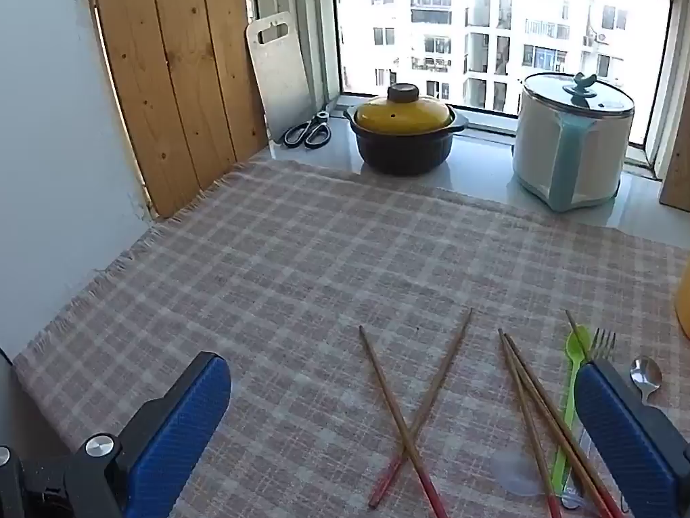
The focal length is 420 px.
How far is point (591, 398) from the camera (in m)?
0.09
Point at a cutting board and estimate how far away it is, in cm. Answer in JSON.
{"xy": [278, 59], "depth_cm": 70.0}
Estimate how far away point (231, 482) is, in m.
0.28
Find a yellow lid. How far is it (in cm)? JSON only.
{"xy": [398, 114], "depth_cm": 59.3}
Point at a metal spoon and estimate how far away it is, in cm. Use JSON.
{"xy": [646, 374], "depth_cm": 33.7}
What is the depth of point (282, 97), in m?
0.73
